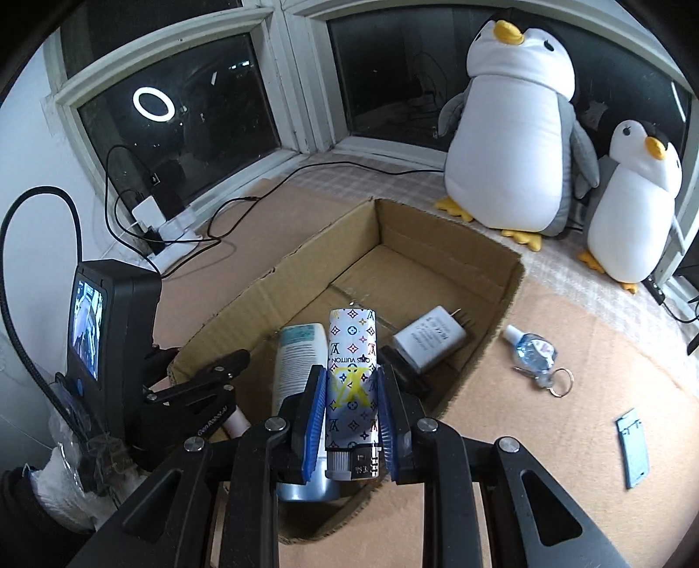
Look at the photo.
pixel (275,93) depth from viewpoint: 17 in.
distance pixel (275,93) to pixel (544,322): 24 in.
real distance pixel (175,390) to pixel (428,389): 7 in.
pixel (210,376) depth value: 7 in.
